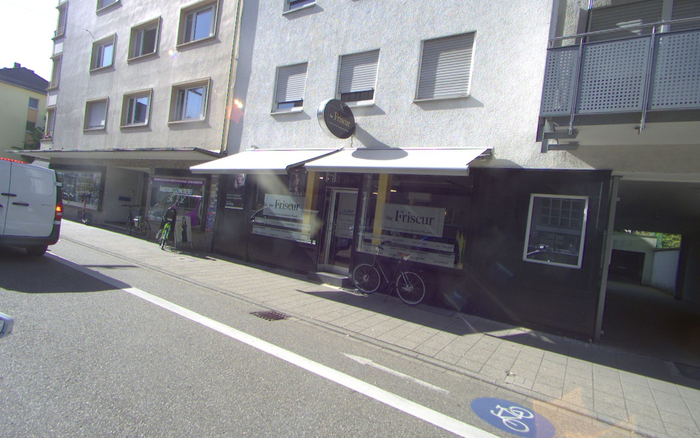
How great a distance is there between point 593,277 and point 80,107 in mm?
22066

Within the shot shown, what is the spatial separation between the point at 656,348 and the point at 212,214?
37.9 ft

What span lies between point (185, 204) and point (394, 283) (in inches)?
369

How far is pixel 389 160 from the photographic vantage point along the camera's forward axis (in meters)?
7.08

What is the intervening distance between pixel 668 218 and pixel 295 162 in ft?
45.4

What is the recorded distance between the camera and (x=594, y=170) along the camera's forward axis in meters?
6.09

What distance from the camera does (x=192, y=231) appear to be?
12079mm

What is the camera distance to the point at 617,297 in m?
13.4

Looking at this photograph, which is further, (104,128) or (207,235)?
(104,128)

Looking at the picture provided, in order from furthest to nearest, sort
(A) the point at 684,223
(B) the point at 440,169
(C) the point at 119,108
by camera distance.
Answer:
(C) the point at 119,108 → (A) the point at 684,223 → (B) the point at 440,169

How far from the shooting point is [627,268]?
25.3 m

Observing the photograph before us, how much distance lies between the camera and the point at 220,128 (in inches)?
460

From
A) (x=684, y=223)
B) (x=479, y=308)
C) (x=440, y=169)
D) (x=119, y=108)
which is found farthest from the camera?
(x=119, y=108)

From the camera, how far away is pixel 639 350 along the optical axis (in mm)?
5981

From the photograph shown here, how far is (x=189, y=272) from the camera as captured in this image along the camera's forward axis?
8467 millimetres

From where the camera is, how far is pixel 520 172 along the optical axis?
6.69m

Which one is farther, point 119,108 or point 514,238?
point 119,108

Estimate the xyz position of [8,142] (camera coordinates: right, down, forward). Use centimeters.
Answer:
(-4031, -971, 4222)

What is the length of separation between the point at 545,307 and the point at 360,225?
13.8ft

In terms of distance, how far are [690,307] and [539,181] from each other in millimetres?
11474

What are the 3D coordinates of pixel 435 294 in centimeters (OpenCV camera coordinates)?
(172, 130, 740)

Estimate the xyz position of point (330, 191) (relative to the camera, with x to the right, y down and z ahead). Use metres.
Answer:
(-0.56, -0.95, 9.46)

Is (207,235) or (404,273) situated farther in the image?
(207,235)
